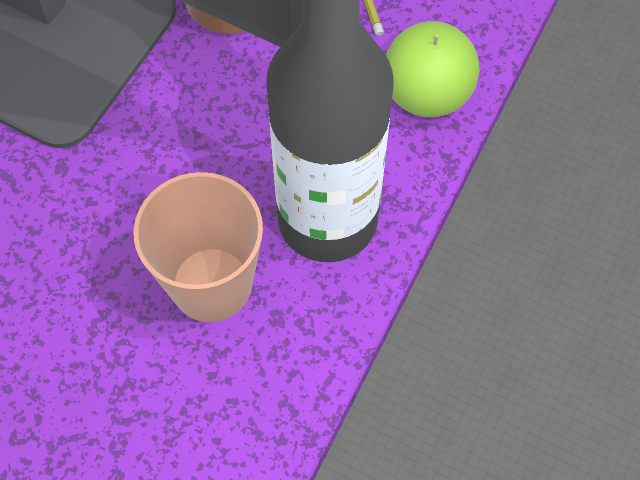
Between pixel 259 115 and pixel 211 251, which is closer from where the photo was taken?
pixel 211 251

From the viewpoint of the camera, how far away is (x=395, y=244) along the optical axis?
0.794 m

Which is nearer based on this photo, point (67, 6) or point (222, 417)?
point (222, 417)

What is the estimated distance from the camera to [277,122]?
0.638m

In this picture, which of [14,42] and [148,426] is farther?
[14,42]

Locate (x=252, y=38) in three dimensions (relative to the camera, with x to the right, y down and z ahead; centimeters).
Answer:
(-5.5, -16.5, 87.1)

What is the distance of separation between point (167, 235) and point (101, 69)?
18.0cm

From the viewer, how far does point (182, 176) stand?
0.710 meters

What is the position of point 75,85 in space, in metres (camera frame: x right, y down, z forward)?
(-0.193, -0.122, 0.840)

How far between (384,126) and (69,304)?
28.0cm

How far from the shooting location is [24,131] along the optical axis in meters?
0.825

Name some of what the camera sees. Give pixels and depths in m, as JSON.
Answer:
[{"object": "cup", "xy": [201, 243], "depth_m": 0.779}]

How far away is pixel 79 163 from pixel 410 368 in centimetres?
99.1

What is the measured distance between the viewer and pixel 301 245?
773mm

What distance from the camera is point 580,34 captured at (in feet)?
6.525

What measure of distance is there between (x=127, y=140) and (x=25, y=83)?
9.5cm

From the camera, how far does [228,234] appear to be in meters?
0.765

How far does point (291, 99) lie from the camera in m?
0.612
